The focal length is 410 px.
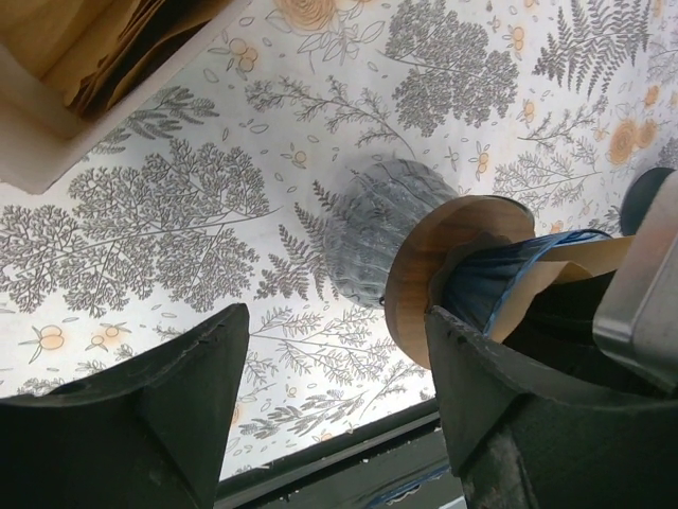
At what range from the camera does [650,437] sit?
46 mm

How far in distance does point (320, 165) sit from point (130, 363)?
8.16 inches

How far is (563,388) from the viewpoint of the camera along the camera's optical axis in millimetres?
73

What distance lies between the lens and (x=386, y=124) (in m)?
0.289

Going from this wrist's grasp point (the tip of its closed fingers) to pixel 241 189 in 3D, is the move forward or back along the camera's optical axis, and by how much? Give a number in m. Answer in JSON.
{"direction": "forward", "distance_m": 0.107}

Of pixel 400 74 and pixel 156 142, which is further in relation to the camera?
pixel 400 74

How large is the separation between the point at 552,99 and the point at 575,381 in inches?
13.84

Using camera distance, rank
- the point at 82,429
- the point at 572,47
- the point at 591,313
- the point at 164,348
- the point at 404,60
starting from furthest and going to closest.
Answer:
1. the point at 572,47
2. the point at 404,60
3. the point at 591,313
4. the point at 164,348
5. the point at 82,429

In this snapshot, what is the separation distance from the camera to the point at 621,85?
1.296ft

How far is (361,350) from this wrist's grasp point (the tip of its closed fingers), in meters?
0.205

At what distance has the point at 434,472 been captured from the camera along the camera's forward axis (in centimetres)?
44.7

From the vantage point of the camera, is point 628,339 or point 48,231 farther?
point 48,231

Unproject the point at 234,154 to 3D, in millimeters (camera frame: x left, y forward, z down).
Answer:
(64, 248, -62)

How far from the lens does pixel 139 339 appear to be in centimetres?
25.6

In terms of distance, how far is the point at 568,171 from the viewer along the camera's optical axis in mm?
398

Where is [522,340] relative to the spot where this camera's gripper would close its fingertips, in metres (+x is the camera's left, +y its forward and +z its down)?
(-0.075, 0.016, 0.014)

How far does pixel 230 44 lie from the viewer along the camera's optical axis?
22.8 centimetres

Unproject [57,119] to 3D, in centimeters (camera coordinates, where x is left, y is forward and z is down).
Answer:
(13.1, 18.9, -6.4)

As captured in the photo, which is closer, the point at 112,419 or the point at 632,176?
the point at 112,419

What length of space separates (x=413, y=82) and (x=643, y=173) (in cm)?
33.8

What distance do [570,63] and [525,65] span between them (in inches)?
2.19

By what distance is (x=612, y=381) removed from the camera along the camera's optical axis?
100 mm

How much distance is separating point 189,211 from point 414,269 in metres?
0.138

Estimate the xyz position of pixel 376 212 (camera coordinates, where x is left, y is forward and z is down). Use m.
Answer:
(-0.025, 0.285, -0.032)

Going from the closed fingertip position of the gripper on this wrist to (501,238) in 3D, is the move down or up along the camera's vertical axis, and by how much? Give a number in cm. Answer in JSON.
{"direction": "up", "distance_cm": 3.0}

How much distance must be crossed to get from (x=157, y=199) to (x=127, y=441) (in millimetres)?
195

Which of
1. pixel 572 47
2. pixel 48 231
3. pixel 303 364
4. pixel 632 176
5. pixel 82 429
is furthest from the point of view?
pixel 632 176
